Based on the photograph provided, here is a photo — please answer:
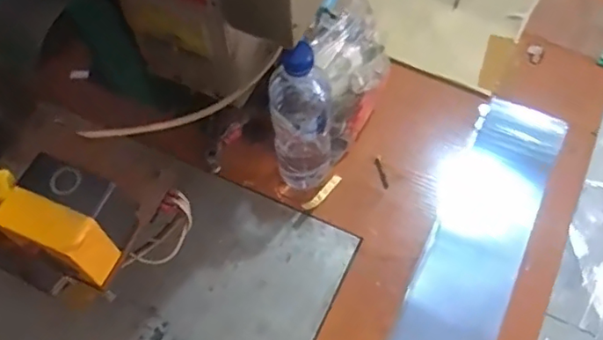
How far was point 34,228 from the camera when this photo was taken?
0.43 metres

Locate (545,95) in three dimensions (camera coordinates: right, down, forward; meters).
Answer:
(0.343, -0.105, 0.815)

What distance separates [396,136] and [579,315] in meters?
0.99

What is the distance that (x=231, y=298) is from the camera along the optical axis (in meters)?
0.69

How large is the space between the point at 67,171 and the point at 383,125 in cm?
44.7

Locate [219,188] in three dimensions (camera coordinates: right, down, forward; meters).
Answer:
(-0.102, 0.022, 0.719)

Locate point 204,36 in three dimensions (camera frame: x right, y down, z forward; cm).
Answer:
(-9.8, -13.4, 58.4)

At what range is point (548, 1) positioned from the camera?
0.91m

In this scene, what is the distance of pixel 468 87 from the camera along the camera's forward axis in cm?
81.4

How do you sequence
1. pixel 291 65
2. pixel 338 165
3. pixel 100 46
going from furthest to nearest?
pixel 100 46 > pixel 338 165 > pixel 291 65

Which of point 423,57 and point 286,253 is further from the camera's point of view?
point 423,57

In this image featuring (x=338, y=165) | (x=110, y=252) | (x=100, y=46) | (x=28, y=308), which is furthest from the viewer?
(x=100, y=46)

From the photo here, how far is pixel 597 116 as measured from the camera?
794 mm

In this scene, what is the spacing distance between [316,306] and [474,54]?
17.35 inches

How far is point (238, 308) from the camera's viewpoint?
679mm

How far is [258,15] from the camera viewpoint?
53.0cm

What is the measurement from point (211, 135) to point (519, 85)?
445 mm

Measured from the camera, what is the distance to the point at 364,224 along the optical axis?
28.51 inches

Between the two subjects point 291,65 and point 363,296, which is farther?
point 363,296

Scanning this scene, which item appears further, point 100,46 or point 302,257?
point 100,46

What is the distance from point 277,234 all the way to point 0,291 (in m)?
0.33

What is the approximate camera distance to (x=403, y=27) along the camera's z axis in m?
0.85

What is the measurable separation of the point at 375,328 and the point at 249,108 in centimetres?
29.9
